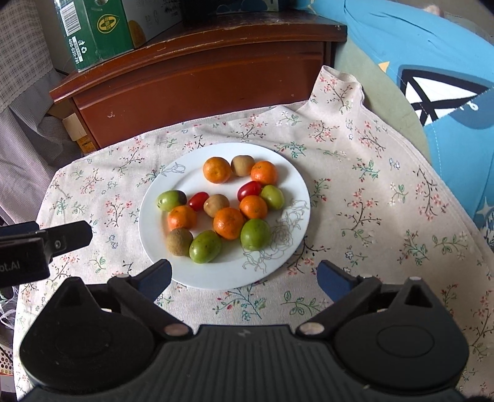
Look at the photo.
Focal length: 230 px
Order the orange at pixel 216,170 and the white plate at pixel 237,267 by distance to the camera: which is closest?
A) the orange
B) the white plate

B

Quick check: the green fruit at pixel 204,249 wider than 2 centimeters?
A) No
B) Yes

B

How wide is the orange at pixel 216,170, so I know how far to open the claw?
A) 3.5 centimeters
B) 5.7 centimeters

A

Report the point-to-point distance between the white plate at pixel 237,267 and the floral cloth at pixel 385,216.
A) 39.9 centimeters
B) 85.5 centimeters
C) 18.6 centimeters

C

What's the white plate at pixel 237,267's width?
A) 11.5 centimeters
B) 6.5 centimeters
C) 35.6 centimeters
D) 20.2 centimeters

D

